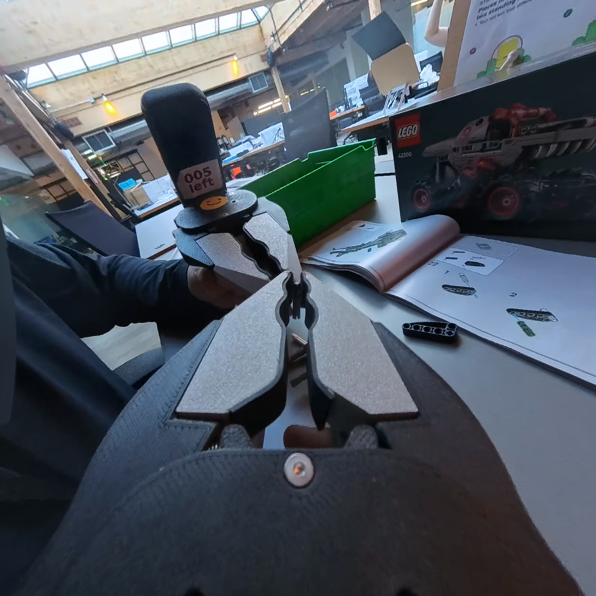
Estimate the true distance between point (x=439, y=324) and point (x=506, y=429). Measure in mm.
83
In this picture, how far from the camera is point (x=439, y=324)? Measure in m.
0.21
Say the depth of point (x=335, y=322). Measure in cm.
10
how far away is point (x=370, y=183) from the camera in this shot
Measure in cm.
47
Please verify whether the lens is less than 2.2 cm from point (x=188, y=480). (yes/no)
No
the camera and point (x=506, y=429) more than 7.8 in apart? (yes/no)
No
